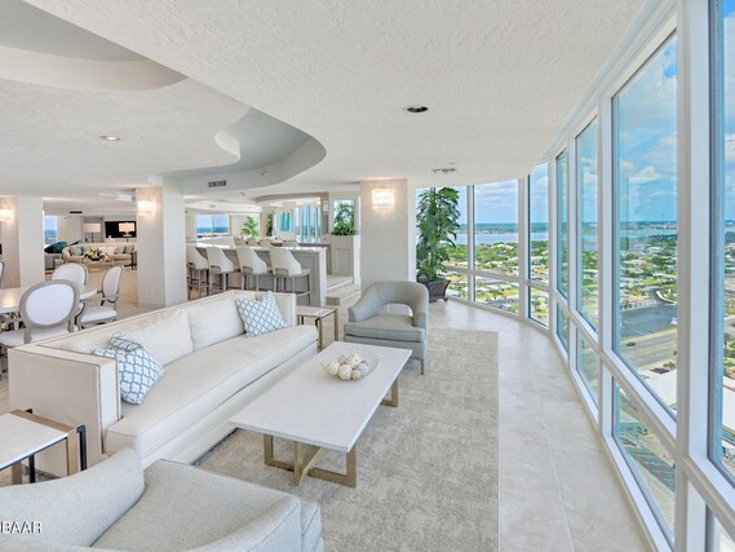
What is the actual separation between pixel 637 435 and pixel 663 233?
1231mm

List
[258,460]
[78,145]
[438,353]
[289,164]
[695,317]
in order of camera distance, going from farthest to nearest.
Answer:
[289,164], [438,353], [78,145], [258,460], [695,317]

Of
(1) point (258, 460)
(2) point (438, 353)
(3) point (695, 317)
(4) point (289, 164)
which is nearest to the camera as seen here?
(3) point (695, 317)

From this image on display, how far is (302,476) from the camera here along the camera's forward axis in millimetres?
2310

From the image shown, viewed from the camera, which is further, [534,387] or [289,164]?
[289,164]

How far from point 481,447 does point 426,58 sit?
2.46 m

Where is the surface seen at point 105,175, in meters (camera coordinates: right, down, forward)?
(-3.91, -1.50, 5.60)

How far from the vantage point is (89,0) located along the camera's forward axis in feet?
4.35

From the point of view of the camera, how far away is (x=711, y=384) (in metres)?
1.62

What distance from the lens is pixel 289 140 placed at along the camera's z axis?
550 centimetres

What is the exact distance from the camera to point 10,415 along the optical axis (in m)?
1.99

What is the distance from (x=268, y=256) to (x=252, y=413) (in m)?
5.29

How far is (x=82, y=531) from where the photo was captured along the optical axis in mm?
1225

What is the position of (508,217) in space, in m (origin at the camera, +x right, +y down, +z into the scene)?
(2.46, -1.02, 6.91)

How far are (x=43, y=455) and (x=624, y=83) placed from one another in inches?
168

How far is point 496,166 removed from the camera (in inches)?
195

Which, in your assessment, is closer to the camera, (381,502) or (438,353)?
(381,502)

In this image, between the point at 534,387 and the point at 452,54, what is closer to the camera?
the point at 452,54

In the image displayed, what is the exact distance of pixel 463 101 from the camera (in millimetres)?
2487

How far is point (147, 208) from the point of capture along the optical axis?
7127mm

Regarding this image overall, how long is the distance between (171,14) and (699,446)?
267 centimetres

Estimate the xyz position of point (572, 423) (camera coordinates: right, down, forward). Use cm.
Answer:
(165, 118, 318)

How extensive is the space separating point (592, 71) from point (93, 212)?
18.9 m
